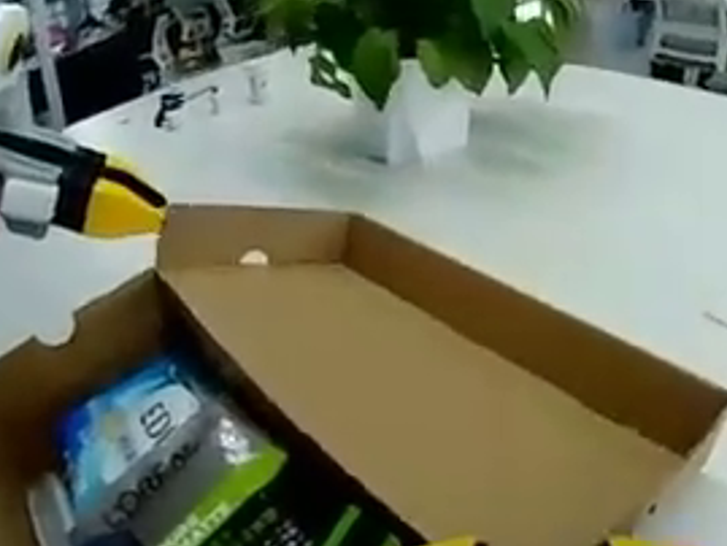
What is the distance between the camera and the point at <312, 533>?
7.3 in

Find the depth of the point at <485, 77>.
22.9 in

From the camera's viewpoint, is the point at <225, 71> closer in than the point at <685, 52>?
yes

